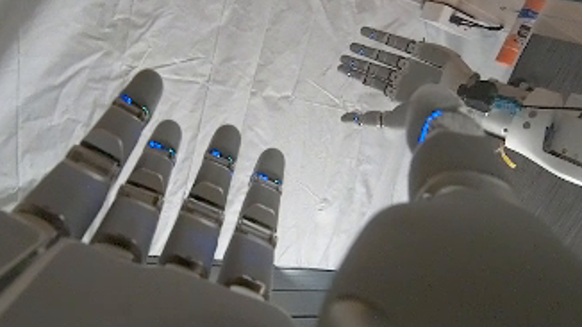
Operator: Estimate how far from the lens the spot at column 561, row 202 is. No need to be exact.
Robot: Looking through the camera, the spot at column 561, row 202 is about 2291 millimeters away.
Operator: Which is nearer in depth, the spot at column 343, row 20 or the spot at column 70, row 138?
Robot: Between the spot at column 343, row 20 and the spot at column 70, row 138, the one closer to the camera is the spot at column 70, row 138.
Operator: Where along the depth axis is the spot at column 256, row 99, counting from the camera? No need to be exact.
Robot: The distance between the camera and the spot at column 256, row 99 comes out to 1016 millimeters.
Operator: depth from camera for the spot at column 52, row 111
No need to be exact.
Robot: The spot at column 52, row 111 sits 804 millimeters from the camera.
Operator: How far into the scene is the spot at column 343, row 145, counting from the camera? No need to be exact.
Robot: Seen from the camera, the spot at column 343, row 145 lies at a depth of 1213 millimeters.
Operator: What depth does the camera see the spot at column 411, row 16 at? No need to be exact.
Robot: The camera is separated from the spot at column 411, row 16 by 1129 millimeters.
Operator: Now find how far the spot at column 561, row 202 is from the spot at column 256, row 99. No need to be exact.
Robot: The vector from the spot at column 256, row 99 to the spot at column 561, row 202 has a length of 1989 millimeters.
